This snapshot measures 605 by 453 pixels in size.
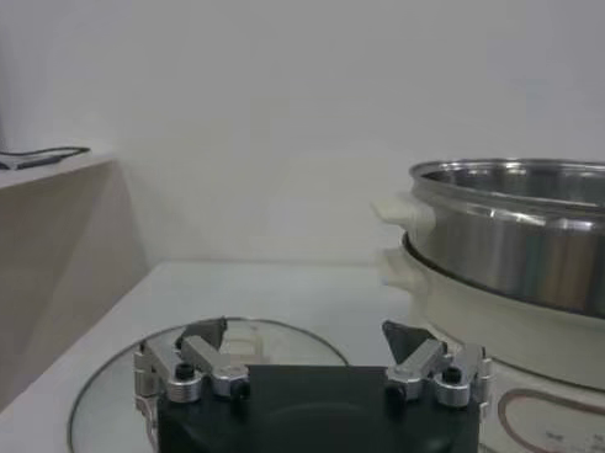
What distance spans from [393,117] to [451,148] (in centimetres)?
11.0

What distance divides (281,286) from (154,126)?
1.179 ft

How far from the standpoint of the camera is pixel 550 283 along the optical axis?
10.61 inches

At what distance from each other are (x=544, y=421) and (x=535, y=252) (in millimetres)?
128

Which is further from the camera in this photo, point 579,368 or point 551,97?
point 551,97

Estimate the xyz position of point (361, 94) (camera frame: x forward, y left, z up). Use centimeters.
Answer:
(67.2, -9.7, 21.8)

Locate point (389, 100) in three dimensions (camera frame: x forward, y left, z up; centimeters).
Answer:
(67.2, -14.3, 20.8)

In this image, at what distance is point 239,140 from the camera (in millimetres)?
707

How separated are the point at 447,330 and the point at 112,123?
0.648m

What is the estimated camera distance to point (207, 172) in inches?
28.59

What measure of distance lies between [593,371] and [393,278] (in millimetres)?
159

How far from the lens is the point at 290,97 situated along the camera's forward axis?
2.235 feet

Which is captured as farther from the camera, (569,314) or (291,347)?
(291,347)

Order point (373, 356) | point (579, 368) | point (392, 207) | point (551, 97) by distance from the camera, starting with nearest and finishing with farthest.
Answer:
point (579, 368), point (392, 207), point (373, 356), point (551, 97)

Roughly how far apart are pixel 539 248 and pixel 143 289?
0.568 m

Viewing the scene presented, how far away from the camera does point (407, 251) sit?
1.248 ft

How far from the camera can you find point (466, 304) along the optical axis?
32.0 cm

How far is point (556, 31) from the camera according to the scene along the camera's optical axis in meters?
0.619

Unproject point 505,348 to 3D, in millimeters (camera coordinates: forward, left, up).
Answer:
(304, -151, -91)

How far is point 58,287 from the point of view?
0.810 meters

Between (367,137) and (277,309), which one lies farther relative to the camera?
(367,137)

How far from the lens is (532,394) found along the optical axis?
11.63 inches

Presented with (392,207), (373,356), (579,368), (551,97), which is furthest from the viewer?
(551,97)
